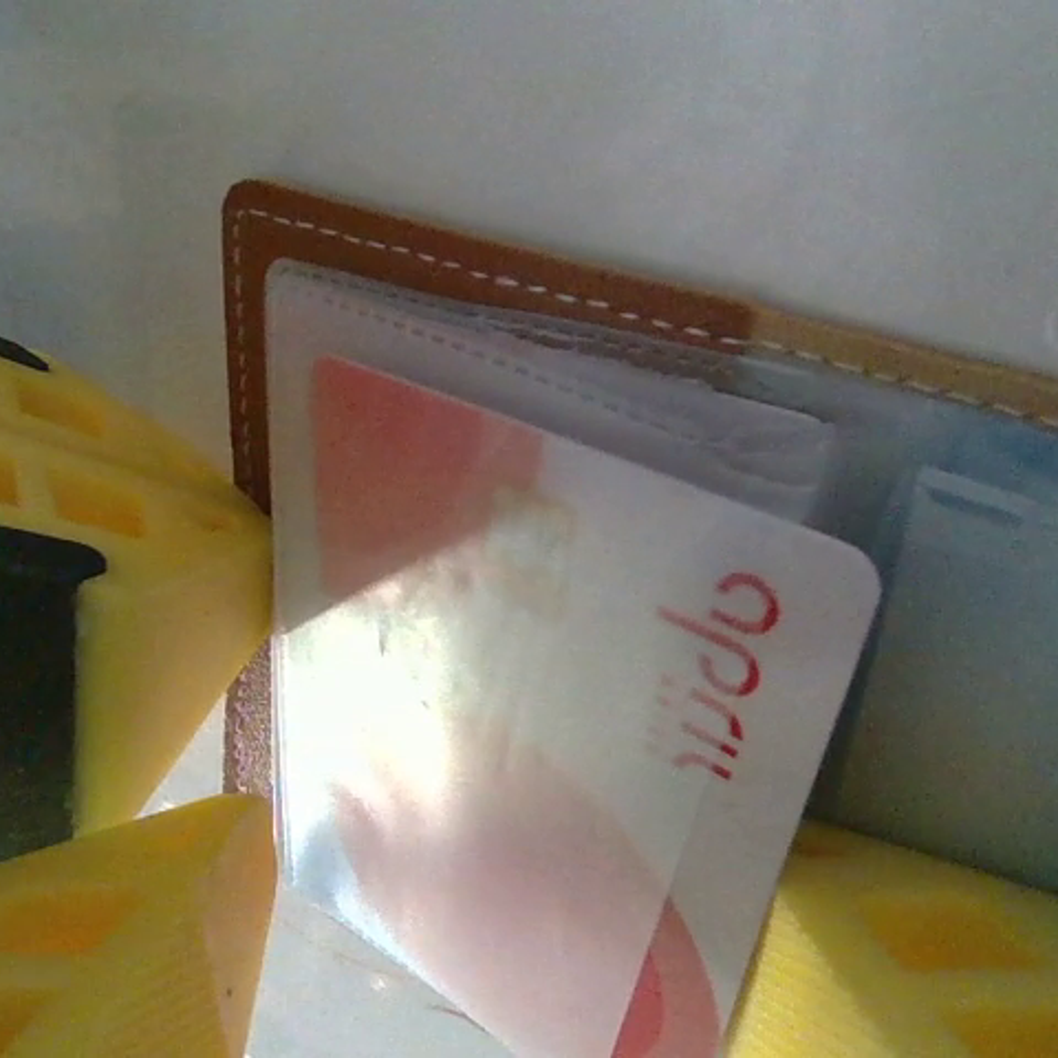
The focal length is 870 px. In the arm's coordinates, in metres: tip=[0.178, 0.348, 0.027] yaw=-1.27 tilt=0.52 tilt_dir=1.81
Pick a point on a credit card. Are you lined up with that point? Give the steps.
Credit card: pixel (530, 706)
Spot straight below the gripper: (497, 821)
Error right in the picture: about 0.004 m
Error up in the picture: about 0.016 m
Picture right, in the arm's axes = (cos(yaw), sin(yaw)) = (cos(-1.27), sin(-1.27)) = (0.296, -0.955)
Picture up, in the arm's axes = (-sin(yaw), cos(yaw)) = (0.955, 0.296)
Move = error right * picture right + error up * picture up = 0.004 * (0.296, -0.955) + 0.016 * (0.955, 0.296) = (0.016, 0.001) m
Goal = tip + move = (0.178, 0.348) + (0.016, 0.001) = (0.194, 0.349) m
Length of the move = sqrt(0.016^2 + 0.001^2) = 0.016 m
Lined up (within 0.02 m)? 0.016 < 0.02, so yes
